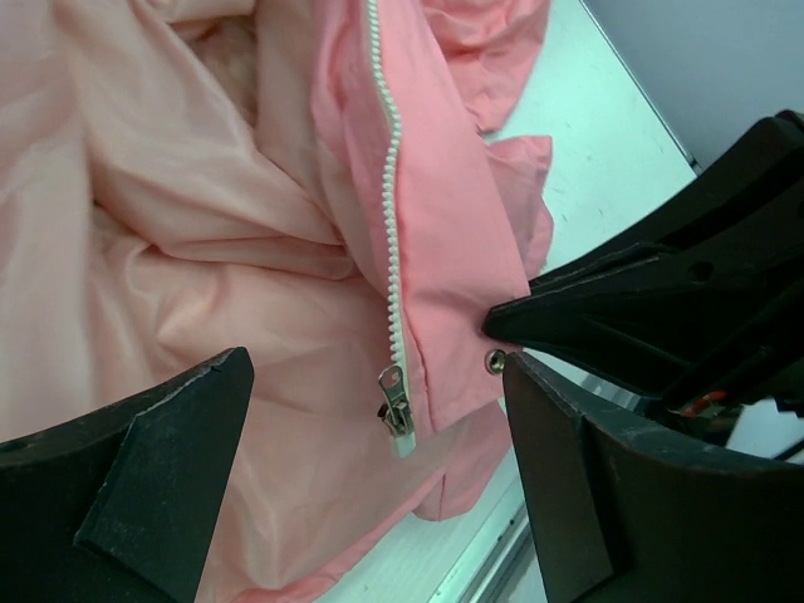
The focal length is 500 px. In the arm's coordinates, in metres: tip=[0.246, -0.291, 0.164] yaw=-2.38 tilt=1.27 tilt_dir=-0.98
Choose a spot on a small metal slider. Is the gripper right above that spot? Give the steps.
Small metal slider: at (396, 402)
Spot straight below the gripper: (287, 400)
Error right in the picture ~ 0.026 m
Error up in the picture ~ -0.006 m
Picture right, in the arm's axes = (cos(yaw), sin(yaw)) = (cos(-2.38), sin(-2.38)) = (-0.724, -0.690)
Picture up, in the arm's axes = (-sin(yaw), cos(yaw)) = (0.690, -0.724)
Move = error right * picture right + error up * picture up = 0.026 * (-0.724, -0.690) + (-0.006) * (0.690, -0.724) = (-0.023, -0.014) m
Goal = tip + move = (0.246, -0.291) + (-0.023, -0.014) = (0.223, -0.305) m
Length of the move = sqrt((-0.023)**2 + (-0.014)**2) = 0.027 m
Lined up (within 0.02 m)? 0.027 >= 0.02, so no
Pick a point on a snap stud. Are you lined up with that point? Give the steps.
Snap stud: at (494, 362)
Spot straight below the gripper: (287, 400)
Error right in the picture ~ 0.072 m
Error up in the picture ~ 0.015 m
Picture right, in the arm's axes = (cos(yaw), sin(yaw)) = (cos(-2.38), sin(-2.38)) = (-0.724, -0.690)
Picture up, in the arm's axes = (-sin(yaw), cos(yaw)) = (0.690, -0.724)
Move = error right * picture right + error up * picture up = 0.072 * (-0.724, -0.690) + 0.015 * (0.690, -0.724) = (-0.042, -0.061) m
Goal = tip + move = (0.246, -0.291) + (-0.042, -0.061) = (0.204, -0.352) m
Length of the move = sqrt((-0.042)**2 + (-0.061)**2) = 0.074 m
Lined up (within 0.02 m)? 0.074 >= 0.02, so no
